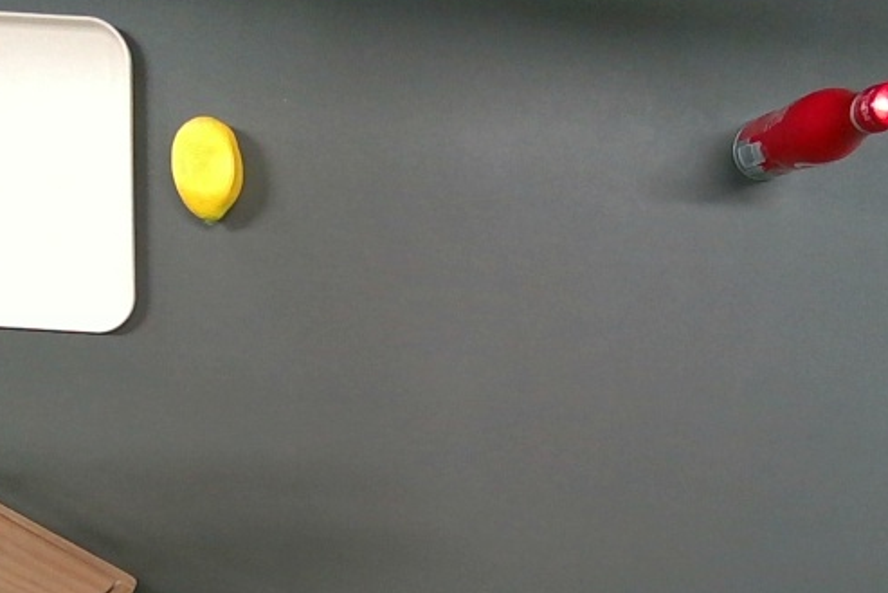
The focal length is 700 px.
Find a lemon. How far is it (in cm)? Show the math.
Location: (206, 150)
Opposite edges: (193, 117), (221, 216)
Size in the image = sqrt((221 - 193)**2 + (216 - 117)**2) = 103 px
True size ~ 8.3 cm
Distance from the camera = focal length * true size / size in the image = 700 * 8.3 / 103 = 56.4 cm
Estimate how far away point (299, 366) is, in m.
0.643
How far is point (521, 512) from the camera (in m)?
0.667
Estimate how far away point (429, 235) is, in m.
0.624
